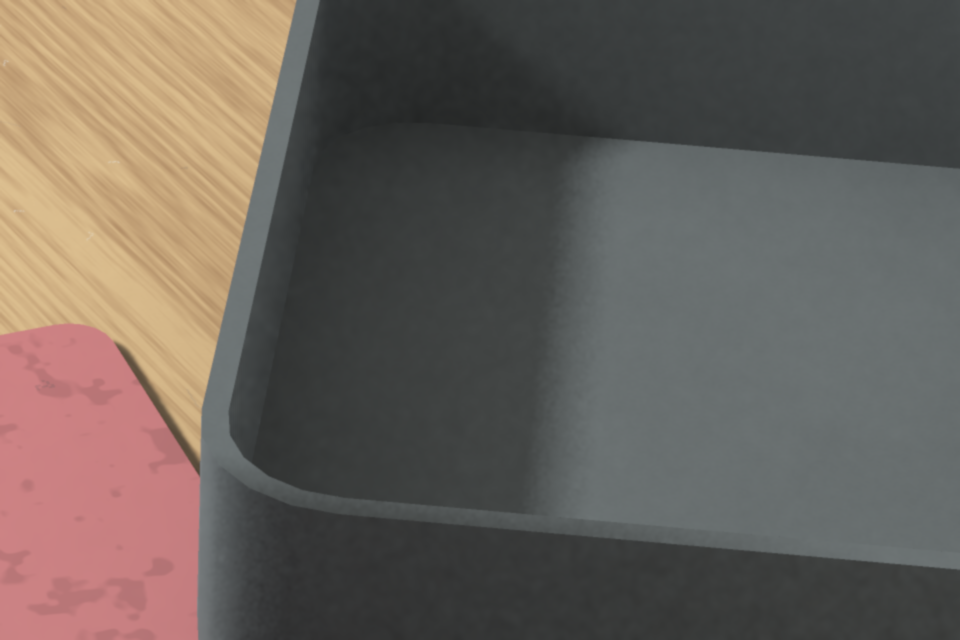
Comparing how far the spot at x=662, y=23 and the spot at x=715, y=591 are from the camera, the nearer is the spot at x=715, y=591.
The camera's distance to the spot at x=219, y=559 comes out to 65 cm.
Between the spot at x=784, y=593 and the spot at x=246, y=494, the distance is 9 cm.
